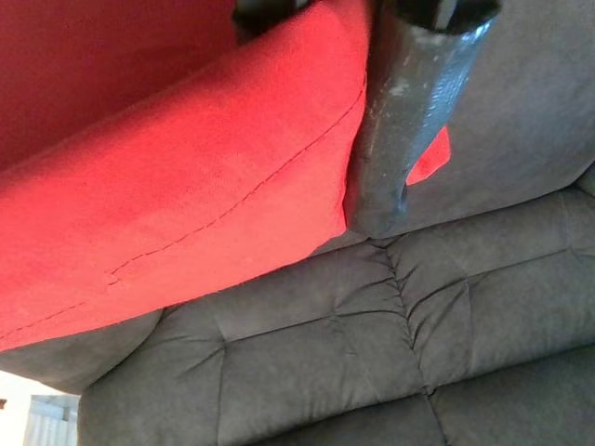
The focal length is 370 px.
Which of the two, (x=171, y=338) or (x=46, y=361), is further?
(x=171, y=338)

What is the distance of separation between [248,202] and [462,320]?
79.6cm

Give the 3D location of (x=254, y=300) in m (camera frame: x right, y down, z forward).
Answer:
(-0.088, 0.152, 0.748)

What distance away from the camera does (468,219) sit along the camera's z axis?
0.785 metres

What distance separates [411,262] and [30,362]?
728mm

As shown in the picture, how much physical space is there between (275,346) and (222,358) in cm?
10.9

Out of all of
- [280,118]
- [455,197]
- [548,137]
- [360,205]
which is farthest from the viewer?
[455,197]

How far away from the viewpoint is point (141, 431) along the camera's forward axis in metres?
0.691

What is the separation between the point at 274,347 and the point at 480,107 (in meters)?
0.558

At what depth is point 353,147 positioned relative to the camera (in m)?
0.066

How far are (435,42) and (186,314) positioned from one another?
0.770m

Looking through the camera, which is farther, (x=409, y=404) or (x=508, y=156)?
(x=409, y=404)

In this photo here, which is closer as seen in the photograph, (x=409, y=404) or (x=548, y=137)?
(x=548, y=137)

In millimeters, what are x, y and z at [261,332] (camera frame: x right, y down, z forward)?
(-73, 215, 742)

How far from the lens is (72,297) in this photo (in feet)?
0.233

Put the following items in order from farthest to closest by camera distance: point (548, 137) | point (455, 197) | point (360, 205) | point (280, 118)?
point (455, 197), point (548, 137), point (360, 205), point (280, 118)

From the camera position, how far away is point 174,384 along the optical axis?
0.710m

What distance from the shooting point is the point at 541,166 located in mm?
677

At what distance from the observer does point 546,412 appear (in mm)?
667

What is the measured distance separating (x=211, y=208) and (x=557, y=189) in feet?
3.076

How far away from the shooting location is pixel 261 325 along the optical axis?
2.437ft

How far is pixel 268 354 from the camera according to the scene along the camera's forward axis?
2.399 ft

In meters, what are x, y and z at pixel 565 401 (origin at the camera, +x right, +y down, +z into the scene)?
(0.499, 0.327, 0.670)
